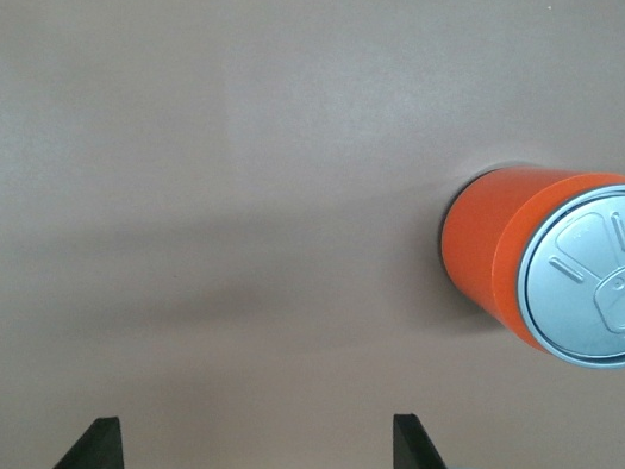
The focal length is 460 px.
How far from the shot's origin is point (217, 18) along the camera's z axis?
1.818ft

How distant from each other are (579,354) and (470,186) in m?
0.232

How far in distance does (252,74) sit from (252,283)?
0.266 metres

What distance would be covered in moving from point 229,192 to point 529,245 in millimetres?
353

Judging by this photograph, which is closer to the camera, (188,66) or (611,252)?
(611,252)

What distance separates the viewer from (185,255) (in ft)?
1.984

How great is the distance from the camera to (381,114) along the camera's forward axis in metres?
0.576

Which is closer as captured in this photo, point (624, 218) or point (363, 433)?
point (624, 218)

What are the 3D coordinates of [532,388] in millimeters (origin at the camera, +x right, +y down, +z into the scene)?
(305, 215, 643)

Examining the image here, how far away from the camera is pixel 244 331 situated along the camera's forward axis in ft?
2.049

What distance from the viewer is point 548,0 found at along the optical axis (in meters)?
0.556

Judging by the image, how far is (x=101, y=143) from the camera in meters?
0.577

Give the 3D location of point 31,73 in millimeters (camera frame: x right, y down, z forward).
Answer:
(-350, -201, 560)

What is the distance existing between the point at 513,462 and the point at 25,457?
72.6cm

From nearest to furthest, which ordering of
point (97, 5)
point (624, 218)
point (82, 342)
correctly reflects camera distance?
1. point (624, 218)
2. point (97, 5)
3. point (82, 342)

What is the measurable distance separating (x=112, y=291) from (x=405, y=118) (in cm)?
44.6

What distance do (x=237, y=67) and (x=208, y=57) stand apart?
3.6 cm

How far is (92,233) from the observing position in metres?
0.598

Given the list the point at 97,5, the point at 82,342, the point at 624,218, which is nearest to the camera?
the point at 624,218

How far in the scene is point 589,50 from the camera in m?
0.567

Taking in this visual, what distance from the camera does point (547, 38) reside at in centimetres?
56.4

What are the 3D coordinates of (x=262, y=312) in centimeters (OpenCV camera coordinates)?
(-6.8, 10.6, 62.0)

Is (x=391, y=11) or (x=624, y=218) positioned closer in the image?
(x=624, y=218)
